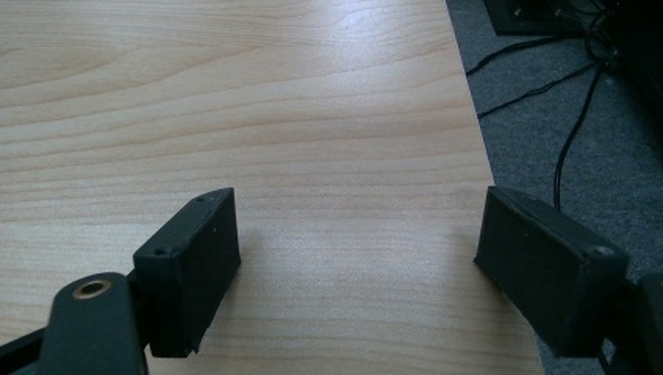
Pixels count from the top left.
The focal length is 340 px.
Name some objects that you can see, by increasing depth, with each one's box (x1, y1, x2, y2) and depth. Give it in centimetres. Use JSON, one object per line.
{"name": "black cable", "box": [554, 66, 604, 211], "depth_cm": 92.4}
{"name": "black cable", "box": [466, 36, 574, 77], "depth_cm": 118.3}
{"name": "black cable", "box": [585, 11, 608, 62], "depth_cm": 120.0}

